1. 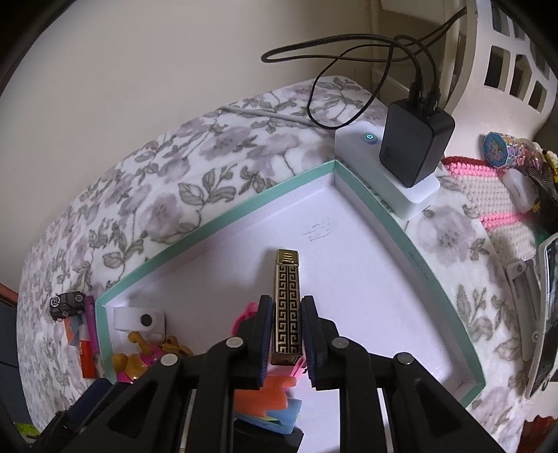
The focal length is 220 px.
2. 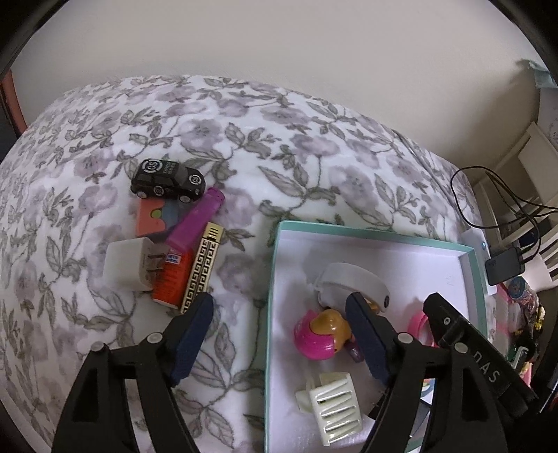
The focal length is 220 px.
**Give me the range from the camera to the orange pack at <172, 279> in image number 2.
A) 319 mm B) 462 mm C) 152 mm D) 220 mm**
C

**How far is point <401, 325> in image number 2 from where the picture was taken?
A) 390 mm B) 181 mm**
B

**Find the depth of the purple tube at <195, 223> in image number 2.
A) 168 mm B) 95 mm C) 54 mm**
A

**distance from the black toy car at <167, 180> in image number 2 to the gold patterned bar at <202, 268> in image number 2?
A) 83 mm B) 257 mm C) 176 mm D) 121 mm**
A

